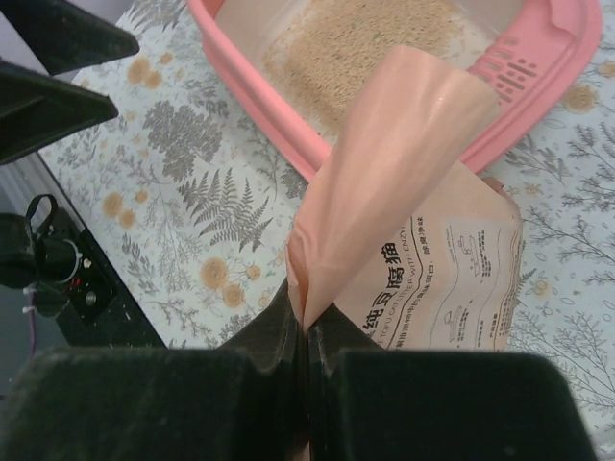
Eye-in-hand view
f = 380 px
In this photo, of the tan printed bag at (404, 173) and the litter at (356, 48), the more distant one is the litter.
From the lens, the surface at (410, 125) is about 85mm away.
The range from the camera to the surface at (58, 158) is 629mm.
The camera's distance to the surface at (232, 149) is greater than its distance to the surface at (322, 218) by 414mm.
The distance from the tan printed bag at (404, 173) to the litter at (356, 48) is 423mm.
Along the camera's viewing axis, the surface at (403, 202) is 88mm out.
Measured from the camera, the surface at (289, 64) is 494mm away.
